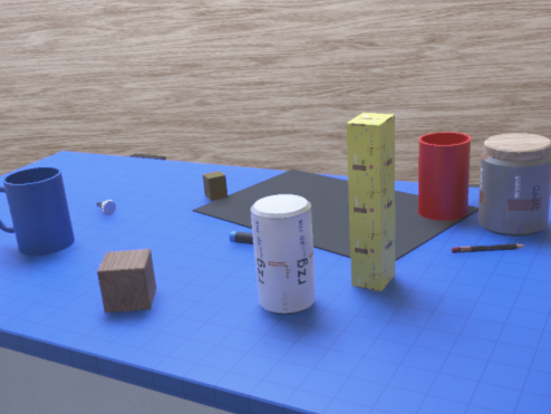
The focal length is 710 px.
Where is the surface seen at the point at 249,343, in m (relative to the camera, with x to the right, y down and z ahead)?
(-0.028, 0.143, 0.741)

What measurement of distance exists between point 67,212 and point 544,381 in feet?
2.218

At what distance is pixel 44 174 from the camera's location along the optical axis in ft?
3.411

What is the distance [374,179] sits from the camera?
2.571 feet

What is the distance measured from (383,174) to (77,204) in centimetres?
61.0

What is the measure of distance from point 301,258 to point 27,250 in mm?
447

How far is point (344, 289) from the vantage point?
2.758 ft

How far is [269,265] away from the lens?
771mm

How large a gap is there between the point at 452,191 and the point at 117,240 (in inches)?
18.94

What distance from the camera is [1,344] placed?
0.814 metres

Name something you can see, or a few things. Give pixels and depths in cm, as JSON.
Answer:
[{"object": "block", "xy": [214, 185], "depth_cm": 115.0}, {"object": "box", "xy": [371, 199], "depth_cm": 79.3}, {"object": "mug", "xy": [444, 175], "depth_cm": 98.6}]

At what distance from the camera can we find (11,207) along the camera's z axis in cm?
98.5

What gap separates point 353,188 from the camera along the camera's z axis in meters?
0.800

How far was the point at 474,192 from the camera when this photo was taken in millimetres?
1113

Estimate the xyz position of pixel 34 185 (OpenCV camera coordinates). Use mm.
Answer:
(-331, -29, 966)
